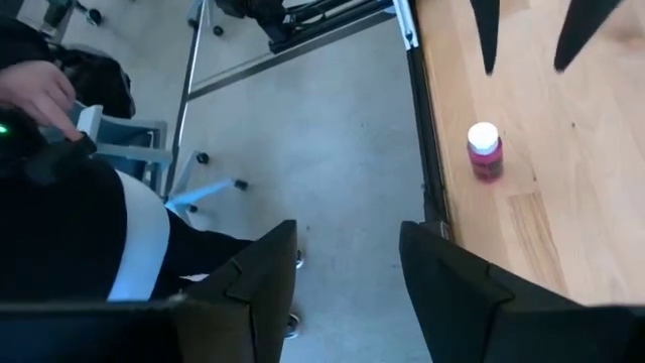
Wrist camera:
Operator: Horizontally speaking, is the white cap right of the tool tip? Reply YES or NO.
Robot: YES
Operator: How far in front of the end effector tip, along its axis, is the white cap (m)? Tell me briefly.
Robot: About 0.222 metres.
